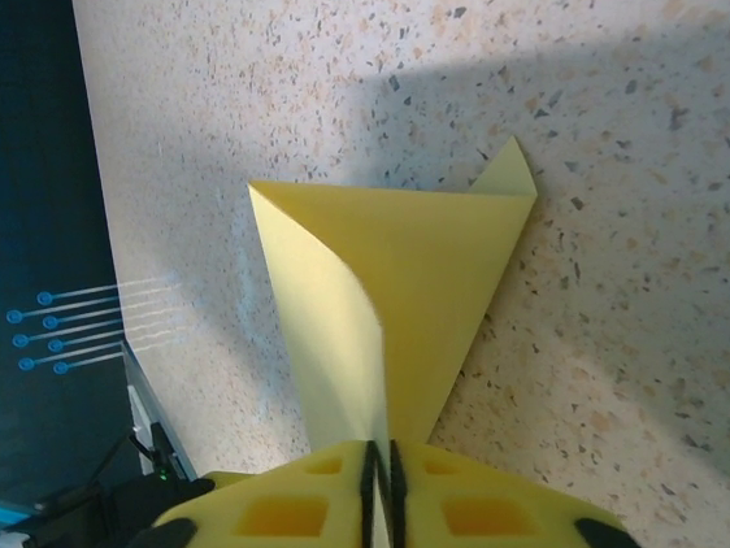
Pixel (698,351) is how far from the camera? Measure in cm. A rough figure will do. Write numbers in words. -> Nine centimetres
Which one is closer up, pixel (431,316) or pixel (164,343)? -> Pixel (431,316)
how far away is pixel (222,146) from the camera in this shot
Measure in cm. A rough figure will do. Write numbers in words. -> Twenty-six centimetres
